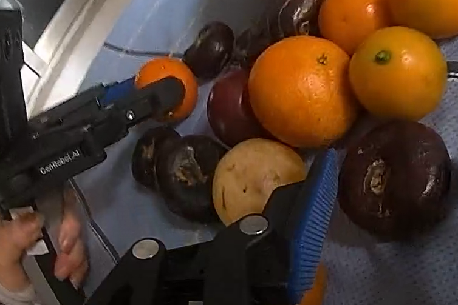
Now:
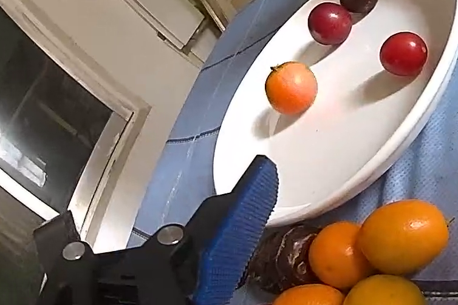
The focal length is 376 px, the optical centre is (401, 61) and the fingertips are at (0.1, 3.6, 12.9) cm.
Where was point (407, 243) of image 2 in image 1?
out of view
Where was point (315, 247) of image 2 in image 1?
out of view
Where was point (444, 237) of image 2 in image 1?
out of view
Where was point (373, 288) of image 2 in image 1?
[396, 32]
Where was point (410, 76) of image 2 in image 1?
out of view
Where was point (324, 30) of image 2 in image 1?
out of view
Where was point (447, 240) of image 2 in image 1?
out of view
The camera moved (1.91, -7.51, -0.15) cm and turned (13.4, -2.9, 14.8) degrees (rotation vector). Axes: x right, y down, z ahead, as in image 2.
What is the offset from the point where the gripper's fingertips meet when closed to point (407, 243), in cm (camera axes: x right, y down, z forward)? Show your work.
In image 1: out of view, so can't triangulate
Depth by eye ~ 14.9 cm
Right of the camera ~ 0.3 cm
Down from the camera ~ 7.9 cm
Offset = (right, down, depth) - fingertips = (0.3, 7.9, 14.9) - (0.1, 3.6, 12.9) = (0.2, 4.3, 2.0) cm
Between the fingers? no
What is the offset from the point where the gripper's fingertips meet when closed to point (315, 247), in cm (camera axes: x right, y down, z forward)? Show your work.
In image 1: out of view, so can't triangulate
Depth by eye ~ 16.9 cm
Right of the camera ~ -4.3 cm
Down from the camera ~ 9.4 cm
Offset = (right, down, depth) - fingertips = (-4.3, 9.4, 16.9) - (0.1, 3.6, 12.9) = (-4.4, 5.8, 4.0) cm
Between the fingers? no
